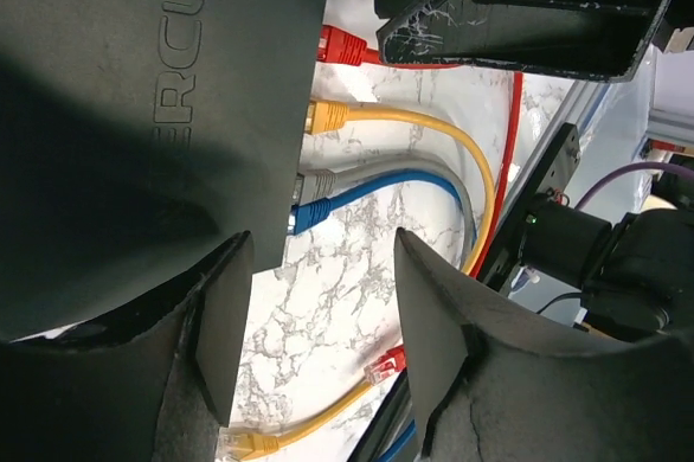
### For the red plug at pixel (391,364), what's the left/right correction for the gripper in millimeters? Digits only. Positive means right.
46

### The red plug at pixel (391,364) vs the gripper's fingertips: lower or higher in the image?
Lower

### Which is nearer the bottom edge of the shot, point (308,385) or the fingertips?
Point (308,385)

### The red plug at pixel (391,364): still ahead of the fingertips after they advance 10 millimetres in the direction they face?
Yep

